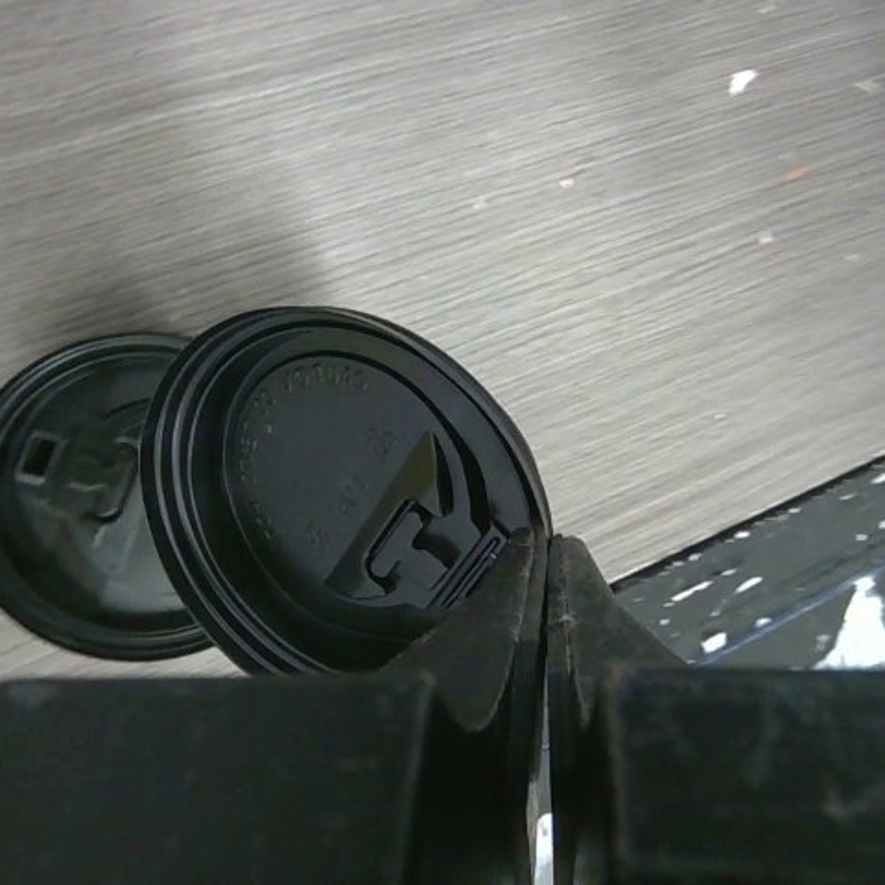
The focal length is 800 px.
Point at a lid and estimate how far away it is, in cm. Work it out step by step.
Location: (48, 507)
Edges: (63, 349), (87, 654)
Apparent span = √((87 - 63)² + (654 - 349)²) = 306 px
Physical span ≈ 8.7 cm
Depth = focal length · physical span / apparent span = 800 · 8.7 / 306 = 22.7 cm
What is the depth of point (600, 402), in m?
0.328
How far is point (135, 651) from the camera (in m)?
0.232
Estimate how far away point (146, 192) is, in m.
0.237
